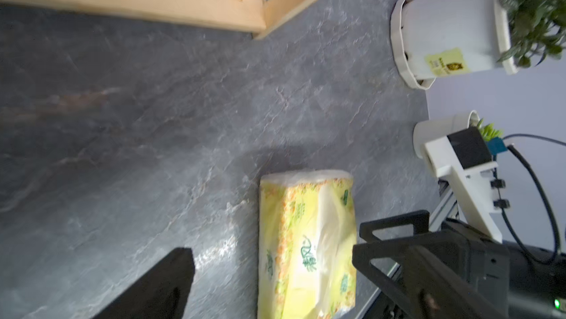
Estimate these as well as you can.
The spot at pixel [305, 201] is 44 mm above the table.
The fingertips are 110 mm off the table.
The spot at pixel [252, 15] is 25 mm above the table.
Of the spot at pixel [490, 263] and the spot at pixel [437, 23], the spot at pixel [490, 263] is higher.
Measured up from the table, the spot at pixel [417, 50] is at 34 mm.
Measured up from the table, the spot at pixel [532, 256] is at 165 mm.
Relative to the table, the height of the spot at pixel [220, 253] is 0 mm.
